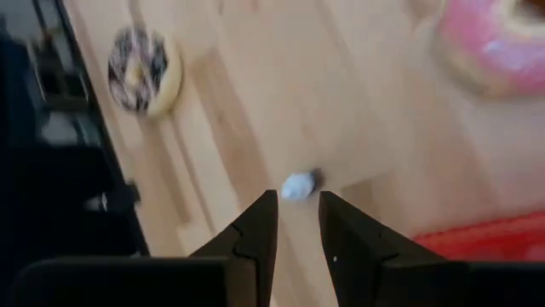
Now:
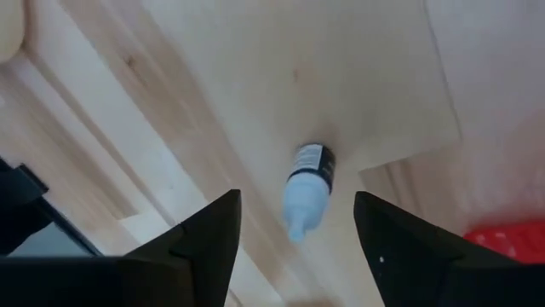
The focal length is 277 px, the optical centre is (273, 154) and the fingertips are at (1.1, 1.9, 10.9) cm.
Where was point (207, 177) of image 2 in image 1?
[246, 190]
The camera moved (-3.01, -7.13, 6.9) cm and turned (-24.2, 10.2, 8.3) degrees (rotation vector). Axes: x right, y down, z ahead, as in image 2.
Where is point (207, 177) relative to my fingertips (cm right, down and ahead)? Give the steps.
Match in image 1: (246, 190)
Lens distortion: small
Without the rotation = (246, 190) rotated by (24.2, -10.2, -8.3) degrees = (189, 77)
Parallax in y = 77 - 177 = -100 px
Pixels from centre = 77 - 154 = -77 px
Depth = (focal length * move down - pixels from centre * move ahead) / parallax = (277 * (-7.13) - (-77) * 6.9) / (-100) = (-1975.01 - (-531.3)) / (-100) = -1443.71 / (-100) = 14.4 cm
Right of the camera = (x - centre x) * depth / focal length = (207 - 273) * 14.4 / 277 = -3.4 cm
Down from the camera = (y - centre y) * depth / focal length = (177 - 154) * 14.4 / 277 = 1.2 cm
From the fingertips = (right, down, depth) - fingertips = (-3.4, 1.2, 14.4) - (1.1, 1.9, 10.9) = (-4.5, -0.7, 3.5) cm
Between the fingers? no
